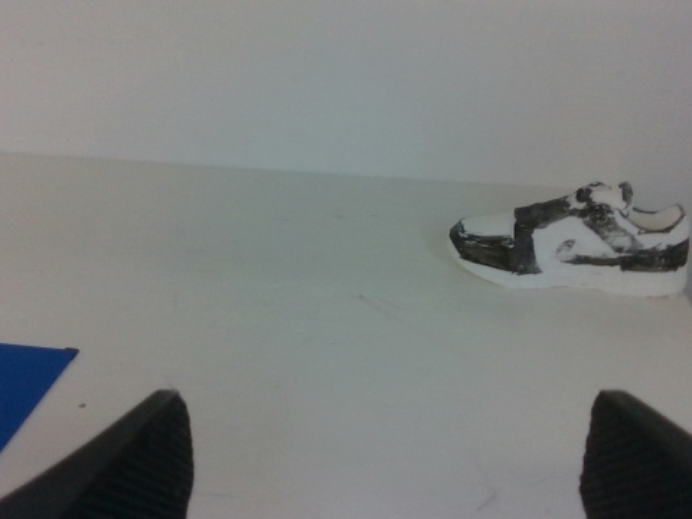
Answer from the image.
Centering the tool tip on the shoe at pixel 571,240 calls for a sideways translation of 14cm to the right.
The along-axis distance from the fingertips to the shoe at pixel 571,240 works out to 33cm.
